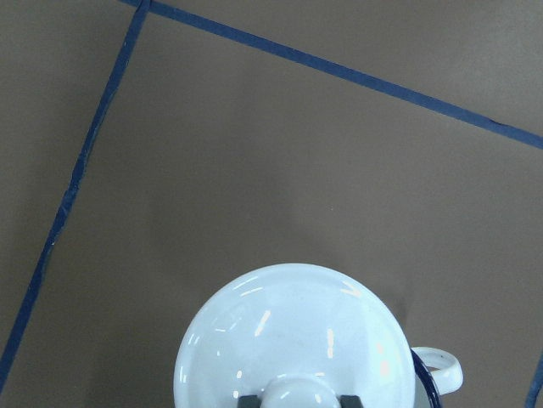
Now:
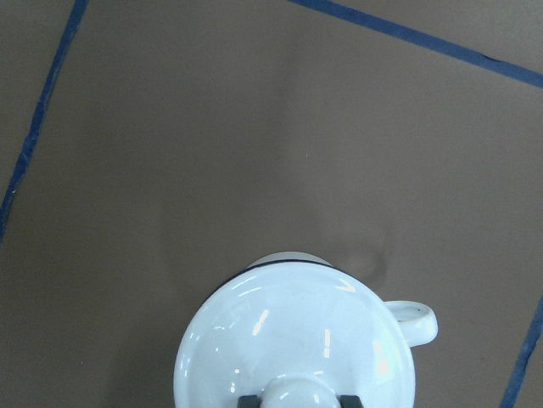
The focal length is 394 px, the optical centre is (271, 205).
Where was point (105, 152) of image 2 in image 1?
[142, 206]
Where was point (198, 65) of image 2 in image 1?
[231, 125]
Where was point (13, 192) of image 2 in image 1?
[52, 244]
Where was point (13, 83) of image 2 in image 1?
[53, 141]
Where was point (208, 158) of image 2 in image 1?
[240, 212]
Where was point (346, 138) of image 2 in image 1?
[368, 193]
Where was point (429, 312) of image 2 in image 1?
[454, 361]
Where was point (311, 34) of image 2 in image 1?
[335, 99]
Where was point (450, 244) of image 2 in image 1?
[465, 291]
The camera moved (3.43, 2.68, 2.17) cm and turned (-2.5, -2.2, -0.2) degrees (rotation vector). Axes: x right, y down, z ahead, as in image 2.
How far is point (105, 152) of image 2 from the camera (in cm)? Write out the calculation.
In image 1: (142, 206)
Lens distortion: small
Without the rotation = (142, 206) rotated by (2.5, 2.2, 0.2) degrees = (158, 188)
Parallax in x = 158 - 105 = 53 px
Pixels from centre = 158 - 271 = -113 px
Depth = (focal length × move right - pixels from centre × move ahead) / parallax = (394 × 3.43 - (-113) × 2.17) / 53 = (1351.42 - (-245.21)) / 53 = 1596.63 / 53 = 30.1 cm
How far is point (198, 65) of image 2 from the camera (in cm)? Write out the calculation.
In image 1: (231, 125)
Lens distortion: small
Without the rotation = (231, 125) rotated by (2.5, 2.2, 0.2) degrees = (246, 107)
Parallax in x = 246 - 198 = 48 px
Pixels from centre = 246 - 271 = -25 px
Depth = (focal length × move right - pixels from centre × move ahead) / parallax = (394 × 3.43 - (-25) × 2.17) / 48 = (1351.42 - (-54.25)) / 48 = 1405.67 / 48 = 29.3 cm
